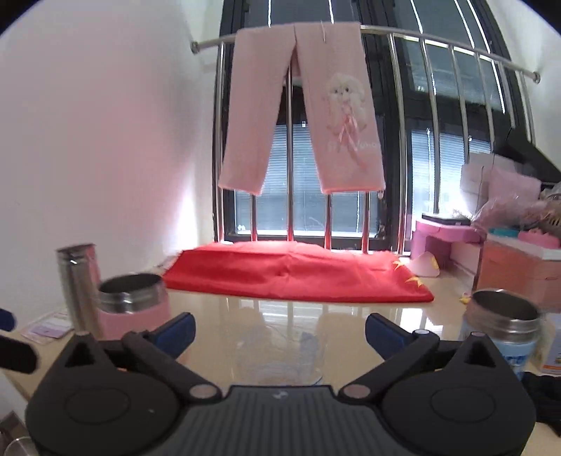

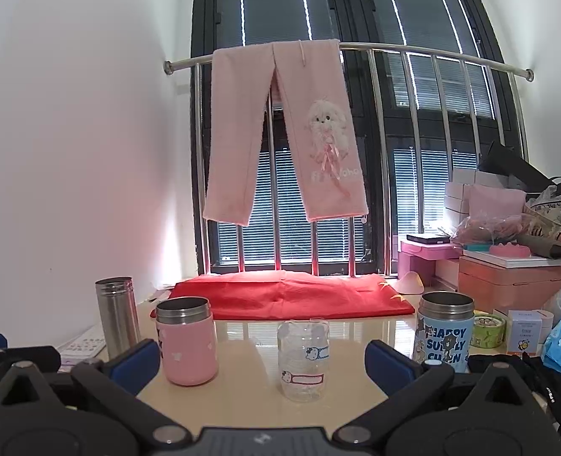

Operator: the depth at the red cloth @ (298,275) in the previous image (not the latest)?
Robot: Roughly 624 mm.
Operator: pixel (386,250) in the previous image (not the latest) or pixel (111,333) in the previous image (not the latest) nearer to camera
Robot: Pixel (111,333) in the previous image (not the latest).
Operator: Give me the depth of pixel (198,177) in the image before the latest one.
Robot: Roughly 1019 mm.
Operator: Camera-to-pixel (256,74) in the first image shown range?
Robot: Roughly 743 mm.
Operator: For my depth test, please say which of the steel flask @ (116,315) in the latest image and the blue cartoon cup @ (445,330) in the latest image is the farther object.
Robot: The steel flask.
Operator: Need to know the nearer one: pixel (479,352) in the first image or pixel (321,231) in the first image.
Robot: Pixel (479,352) in the first image.
